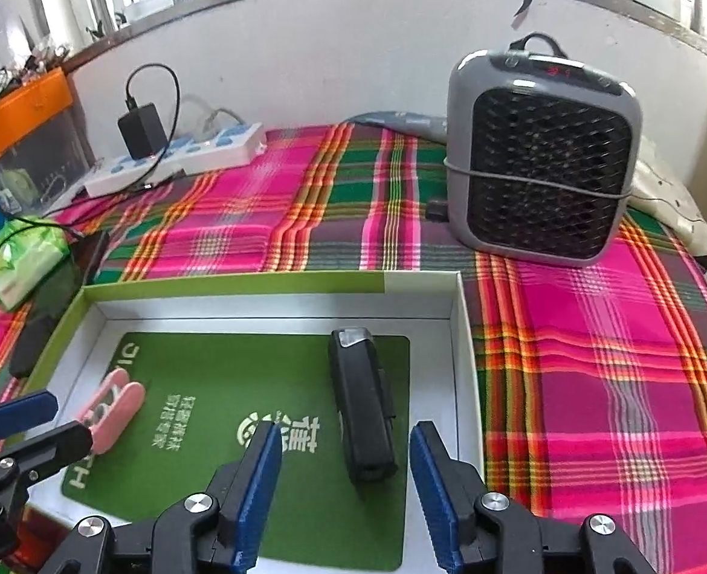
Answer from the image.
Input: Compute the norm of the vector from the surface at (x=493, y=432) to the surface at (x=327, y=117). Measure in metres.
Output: Roughly 0.429 metres.
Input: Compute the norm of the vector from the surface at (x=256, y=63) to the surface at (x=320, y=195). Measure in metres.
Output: Roughly 0.258 metres.
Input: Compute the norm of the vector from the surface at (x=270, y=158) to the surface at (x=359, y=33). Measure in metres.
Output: Roughly 0.192 metres.
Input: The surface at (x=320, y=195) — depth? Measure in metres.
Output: Somewhere near 0.312 metres.
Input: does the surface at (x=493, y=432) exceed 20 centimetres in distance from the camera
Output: no
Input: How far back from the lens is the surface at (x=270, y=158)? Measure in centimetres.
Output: Somewhere near 38.4 centimetres.
